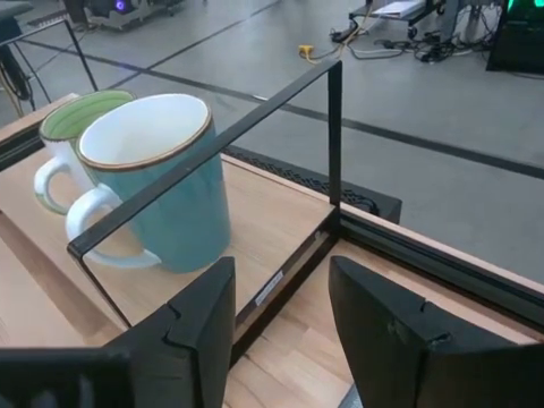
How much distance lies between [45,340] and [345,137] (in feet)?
6.11

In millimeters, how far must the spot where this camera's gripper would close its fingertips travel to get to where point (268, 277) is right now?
183

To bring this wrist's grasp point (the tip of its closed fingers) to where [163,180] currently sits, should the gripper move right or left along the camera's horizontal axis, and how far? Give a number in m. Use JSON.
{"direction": "left", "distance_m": 0.055}

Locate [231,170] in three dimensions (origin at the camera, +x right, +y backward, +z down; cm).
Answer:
(-4.5, -40.3, -3.7)

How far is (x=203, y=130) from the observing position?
0.24 meters

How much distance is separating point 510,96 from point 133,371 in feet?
8.41

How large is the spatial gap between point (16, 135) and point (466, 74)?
2.55 meters

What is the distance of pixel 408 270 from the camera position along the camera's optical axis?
0.34 m

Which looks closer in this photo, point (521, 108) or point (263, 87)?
point (521, 108)

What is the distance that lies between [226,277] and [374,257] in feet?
0.93

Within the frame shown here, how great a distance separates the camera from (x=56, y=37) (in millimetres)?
4137

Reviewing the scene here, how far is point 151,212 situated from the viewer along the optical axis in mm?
245

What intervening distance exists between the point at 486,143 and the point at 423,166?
362 millimetres

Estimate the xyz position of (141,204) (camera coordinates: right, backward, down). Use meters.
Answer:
(-0.059, -0.162, 0.000)

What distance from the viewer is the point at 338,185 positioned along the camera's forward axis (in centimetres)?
32.5

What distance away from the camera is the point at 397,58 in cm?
269.6

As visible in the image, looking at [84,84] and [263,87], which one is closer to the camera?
[263,87]

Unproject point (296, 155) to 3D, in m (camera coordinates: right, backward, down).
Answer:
(0.123, -1.933, -0.251)

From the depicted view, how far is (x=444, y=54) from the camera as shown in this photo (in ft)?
8.60

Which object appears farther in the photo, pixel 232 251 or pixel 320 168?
pixel 320 168

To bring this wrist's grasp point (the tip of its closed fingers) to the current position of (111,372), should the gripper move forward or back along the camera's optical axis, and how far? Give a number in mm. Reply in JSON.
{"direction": "back", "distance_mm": 76}

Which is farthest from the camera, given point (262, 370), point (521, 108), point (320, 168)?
point (521, 108)

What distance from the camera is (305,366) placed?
282 mm

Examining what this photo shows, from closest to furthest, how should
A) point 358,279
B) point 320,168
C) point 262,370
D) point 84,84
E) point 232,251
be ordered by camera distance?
point 358,279 < point 262,370 < point 232,251 < point 320,168 < point 84,84

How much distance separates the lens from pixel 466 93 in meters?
2.22

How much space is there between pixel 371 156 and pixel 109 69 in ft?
8.79

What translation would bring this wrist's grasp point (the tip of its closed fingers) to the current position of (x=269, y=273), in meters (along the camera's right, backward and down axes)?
(-0.006, -0.182, 0.036)
